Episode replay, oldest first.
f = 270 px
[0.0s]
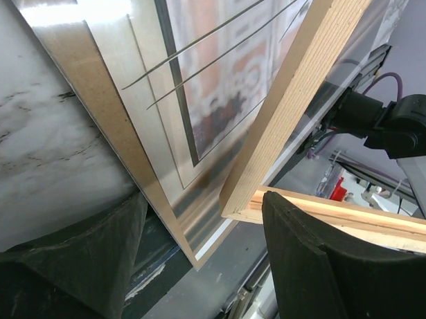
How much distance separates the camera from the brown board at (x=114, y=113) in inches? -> 4 in, roughly.
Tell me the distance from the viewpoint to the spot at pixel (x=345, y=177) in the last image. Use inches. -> The camera is 56 in from the spot at pixel (x=345, y=177) in the last image.
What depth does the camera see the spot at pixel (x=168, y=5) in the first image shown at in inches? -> It's about 4 in away.
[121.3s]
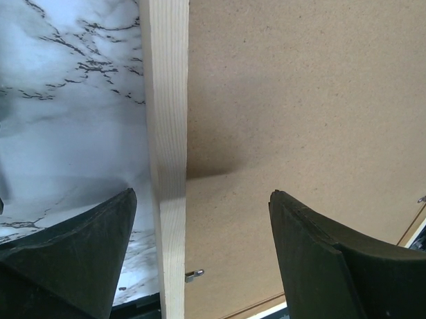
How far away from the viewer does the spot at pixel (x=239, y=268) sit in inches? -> That's 9 in.
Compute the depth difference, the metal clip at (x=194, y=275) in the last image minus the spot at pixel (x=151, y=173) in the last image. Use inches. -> 3 in more distance.
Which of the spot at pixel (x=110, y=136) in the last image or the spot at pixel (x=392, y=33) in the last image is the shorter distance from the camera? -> The spot at pixel (x=110, y=136) in the last image is closer.
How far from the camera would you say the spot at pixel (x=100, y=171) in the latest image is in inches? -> Around 6 in.
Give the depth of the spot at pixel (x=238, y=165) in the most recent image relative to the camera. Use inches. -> Depth: 7 in.
